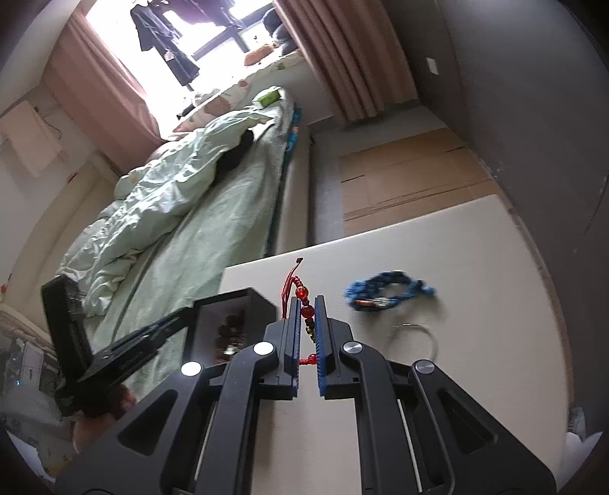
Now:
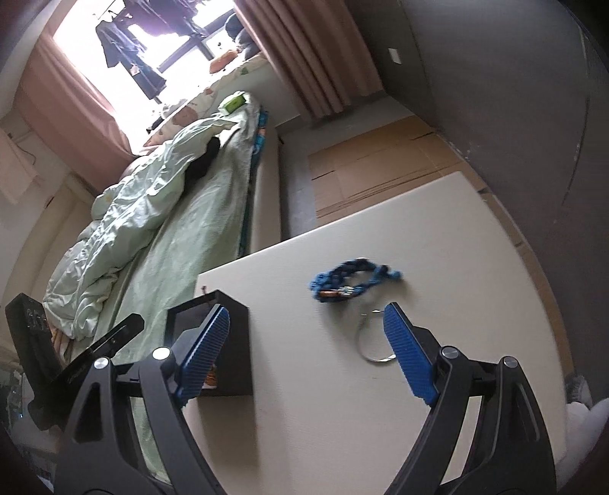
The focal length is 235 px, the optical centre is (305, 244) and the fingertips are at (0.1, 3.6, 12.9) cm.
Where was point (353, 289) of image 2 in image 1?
[389, 301]
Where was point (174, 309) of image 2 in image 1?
[200, 301]
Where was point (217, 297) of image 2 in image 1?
[249, 295]
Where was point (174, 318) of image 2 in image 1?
[199, 310]
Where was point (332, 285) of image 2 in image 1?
[367, 294]
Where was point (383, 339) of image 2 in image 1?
[411, 352]
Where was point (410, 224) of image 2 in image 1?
[446, 242]
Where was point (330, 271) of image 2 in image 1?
[367, 280]
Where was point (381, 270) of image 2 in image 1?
[416, 284]
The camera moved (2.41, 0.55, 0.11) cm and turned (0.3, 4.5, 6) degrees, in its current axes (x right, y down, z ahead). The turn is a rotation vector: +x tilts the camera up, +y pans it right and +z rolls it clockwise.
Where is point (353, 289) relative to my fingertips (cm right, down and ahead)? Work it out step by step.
In image 1: (389, 301)
Lens distortion: too large to triangulate
Depth by eye ≈ 23.0 cm
Right of the camera ≈ 4.9 cm
Down from the camera ≈ 4.5 cm
Offset = (right, down, depth) − fingertips = (4.9, 4.5, 23.0) − (0.1, 3.6, 12.9) = (4.8, 0.9, 10.1) cm
Between the fingers? no
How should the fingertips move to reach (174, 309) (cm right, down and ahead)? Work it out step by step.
In image 1: (200, 301)
Lens distortion: too large to triangulate
Depth by eye ≈ 28.0 cm
Right of the camera ≈ -18.2 cm
Down from the camera ≈ 9.1 cm
Offset = (right, down, depth) − fingertips = (-18.2, 9.1, 28.0) − (0.1, 3.6, 12.9) = (-18.3, 5.5, 15.1) cm
Between the fingers? no
